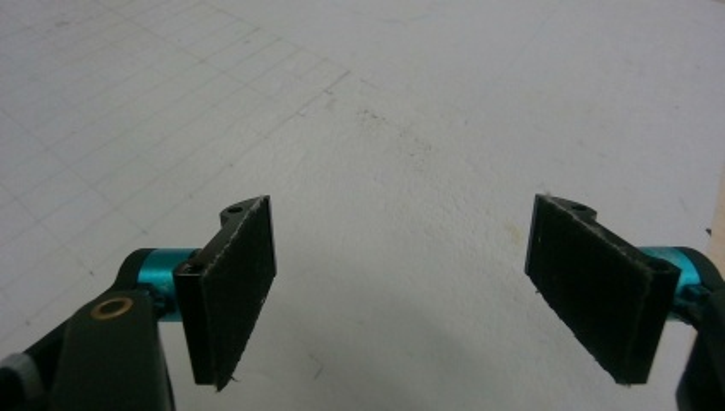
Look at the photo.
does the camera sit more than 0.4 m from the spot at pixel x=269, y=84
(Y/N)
N
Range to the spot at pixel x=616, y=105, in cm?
I'd say 21 cm.
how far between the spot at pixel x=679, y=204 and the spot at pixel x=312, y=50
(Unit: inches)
The distance is about 8 in.
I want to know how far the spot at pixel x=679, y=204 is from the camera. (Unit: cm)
The spot at pixel x=679, y=204 sits about 17 cm away.
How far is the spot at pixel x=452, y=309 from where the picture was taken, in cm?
Roughly 14 cm from the viewpoint.
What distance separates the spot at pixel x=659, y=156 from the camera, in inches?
8 in or so.
